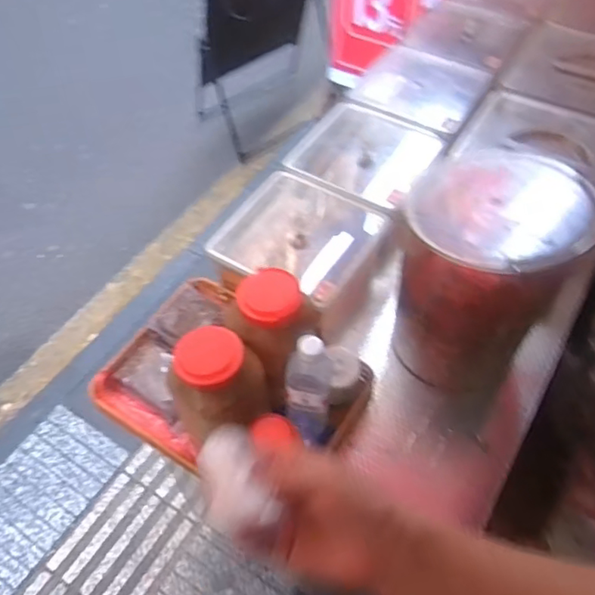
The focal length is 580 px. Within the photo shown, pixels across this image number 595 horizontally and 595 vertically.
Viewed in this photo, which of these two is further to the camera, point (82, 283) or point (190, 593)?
point (82, 283)

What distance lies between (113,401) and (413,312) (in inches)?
19.57

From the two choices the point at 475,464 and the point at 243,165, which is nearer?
the point at 475,464

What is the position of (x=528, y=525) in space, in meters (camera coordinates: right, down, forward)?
(0.680, 0.671, 1.707)

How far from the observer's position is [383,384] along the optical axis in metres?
0.968

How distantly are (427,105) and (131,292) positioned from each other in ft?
4.170

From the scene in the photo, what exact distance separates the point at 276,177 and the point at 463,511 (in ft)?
2.123

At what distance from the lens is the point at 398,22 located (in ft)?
7.083

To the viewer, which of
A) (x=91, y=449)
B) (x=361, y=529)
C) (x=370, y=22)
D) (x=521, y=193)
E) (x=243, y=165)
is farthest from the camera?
(x=243, y=165)

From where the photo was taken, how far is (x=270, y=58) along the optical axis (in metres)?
2.641

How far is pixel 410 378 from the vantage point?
97.0cm

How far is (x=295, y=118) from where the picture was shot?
2800 mm

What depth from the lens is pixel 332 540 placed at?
1.087ft

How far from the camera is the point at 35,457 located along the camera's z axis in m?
1.628

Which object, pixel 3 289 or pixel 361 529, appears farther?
pixel 3 289

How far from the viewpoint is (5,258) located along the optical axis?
233.2cm

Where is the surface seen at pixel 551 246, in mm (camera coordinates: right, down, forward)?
(320, -65, 728)

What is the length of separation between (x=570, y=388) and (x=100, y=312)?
1.539m

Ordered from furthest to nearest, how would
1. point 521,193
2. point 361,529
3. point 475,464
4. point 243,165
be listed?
point 243,165 → point 475,464 → point 521,193 → point 361,529

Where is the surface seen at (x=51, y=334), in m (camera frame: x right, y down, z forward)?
(-0.886, 0.134, 2.077)

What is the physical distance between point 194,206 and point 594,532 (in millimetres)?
1844

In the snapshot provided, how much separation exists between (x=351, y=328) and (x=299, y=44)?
204.3 cm

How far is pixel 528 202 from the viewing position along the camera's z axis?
0.781 meters
